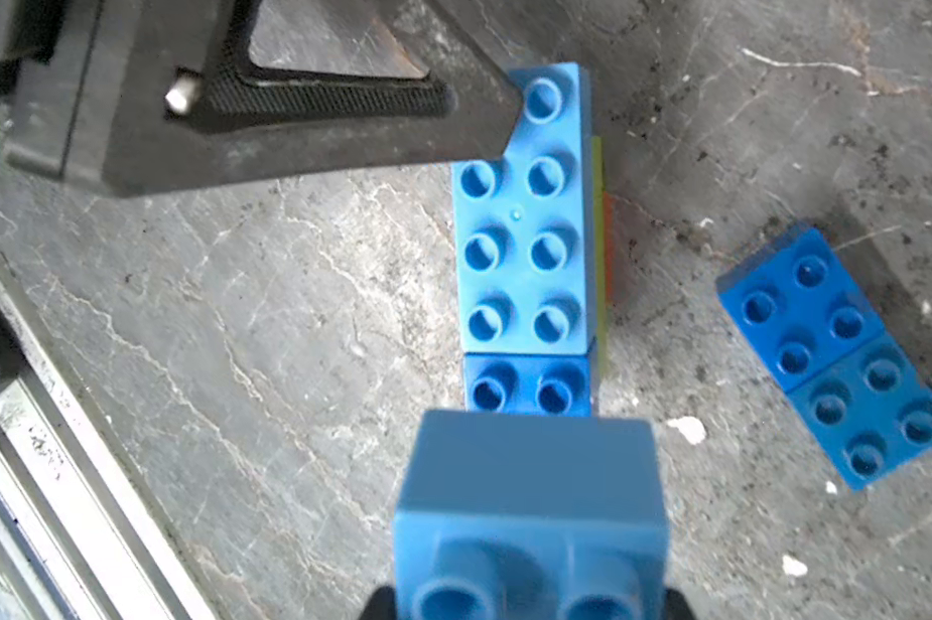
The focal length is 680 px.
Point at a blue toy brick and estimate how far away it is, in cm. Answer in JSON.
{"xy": [523, 199], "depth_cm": 15.6}
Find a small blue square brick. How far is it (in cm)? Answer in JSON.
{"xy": [509, 384], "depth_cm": 16.3}
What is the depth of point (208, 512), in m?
0.262
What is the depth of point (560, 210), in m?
0.154
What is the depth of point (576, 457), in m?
0.088
